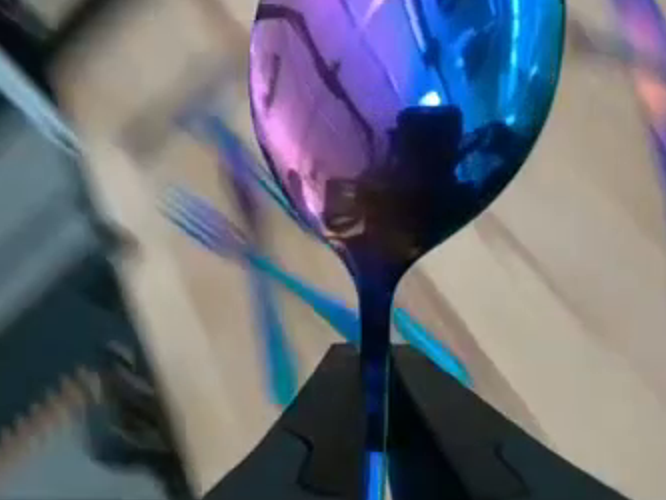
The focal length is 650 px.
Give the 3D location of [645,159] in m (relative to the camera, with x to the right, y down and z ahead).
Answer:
(0.152, -0.044, 0.319)

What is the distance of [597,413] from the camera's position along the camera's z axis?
28.9 centimetres

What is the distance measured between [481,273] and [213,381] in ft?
0.599

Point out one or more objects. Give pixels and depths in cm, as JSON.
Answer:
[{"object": "spoon", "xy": [401, 73], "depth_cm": 8.8}]

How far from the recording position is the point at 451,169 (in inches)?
3.51

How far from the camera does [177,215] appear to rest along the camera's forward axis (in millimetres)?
486

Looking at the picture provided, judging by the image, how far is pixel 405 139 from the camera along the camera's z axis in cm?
8.8

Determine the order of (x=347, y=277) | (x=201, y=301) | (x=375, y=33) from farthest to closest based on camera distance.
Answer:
(x=201, y=301)
(x=347, y=277)
(x=375, y=33)

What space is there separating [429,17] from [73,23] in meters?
0.674

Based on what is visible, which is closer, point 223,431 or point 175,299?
point 223,431

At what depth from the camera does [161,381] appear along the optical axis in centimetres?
43.3

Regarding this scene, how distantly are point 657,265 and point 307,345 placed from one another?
190 mm

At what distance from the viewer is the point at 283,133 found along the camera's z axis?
9.4 cm

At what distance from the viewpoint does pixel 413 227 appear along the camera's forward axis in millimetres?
91

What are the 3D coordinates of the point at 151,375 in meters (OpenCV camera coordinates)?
(-0.125, 0.086, 0.440)

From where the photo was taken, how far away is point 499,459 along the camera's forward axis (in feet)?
0.220

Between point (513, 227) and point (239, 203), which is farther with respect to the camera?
point (239, 203)

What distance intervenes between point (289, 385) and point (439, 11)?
313 millimetres
